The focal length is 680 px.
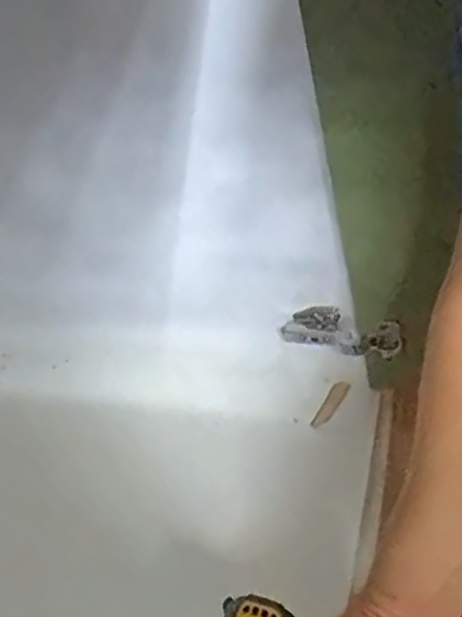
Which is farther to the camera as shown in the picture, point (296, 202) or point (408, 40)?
point (296, 202)

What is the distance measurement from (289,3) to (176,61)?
99mm

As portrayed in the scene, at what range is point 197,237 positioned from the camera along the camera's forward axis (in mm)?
722

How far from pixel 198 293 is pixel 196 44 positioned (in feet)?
0.989

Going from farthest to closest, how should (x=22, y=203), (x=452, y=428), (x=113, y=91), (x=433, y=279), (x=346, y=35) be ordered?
(x=22, y=203), (x=433, y=279), (x=113, y=91), (x=346, y=35), (x=452, y=428)

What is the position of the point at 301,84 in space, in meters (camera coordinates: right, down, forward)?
(0.056, -0.185, 0.580)

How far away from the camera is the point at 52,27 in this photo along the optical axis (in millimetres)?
502

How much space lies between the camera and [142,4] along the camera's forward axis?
53.7cm

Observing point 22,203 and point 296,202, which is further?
point 22,203

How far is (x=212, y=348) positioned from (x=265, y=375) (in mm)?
72

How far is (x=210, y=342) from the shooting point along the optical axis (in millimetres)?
836

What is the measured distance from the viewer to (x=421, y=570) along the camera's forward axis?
1.509 feet

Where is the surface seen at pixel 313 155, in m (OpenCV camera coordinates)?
(0.071, -0.135, 0.619)

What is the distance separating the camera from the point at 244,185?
2.162 feet

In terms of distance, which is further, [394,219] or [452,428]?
[394,219]

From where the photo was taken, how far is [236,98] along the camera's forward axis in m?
0.591

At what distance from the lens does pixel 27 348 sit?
91.7 centimetres

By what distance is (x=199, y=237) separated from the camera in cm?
72.2

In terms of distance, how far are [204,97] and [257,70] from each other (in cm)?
5.0

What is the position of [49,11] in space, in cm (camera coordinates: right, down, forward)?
(-13.2, -21.5, 48.8)

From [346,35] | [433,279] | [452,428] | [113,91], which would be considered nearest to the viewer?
[452,428]

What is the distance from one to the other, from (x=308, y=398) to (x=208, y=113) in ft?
1.167

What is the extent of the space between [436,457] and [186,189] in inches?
13.83
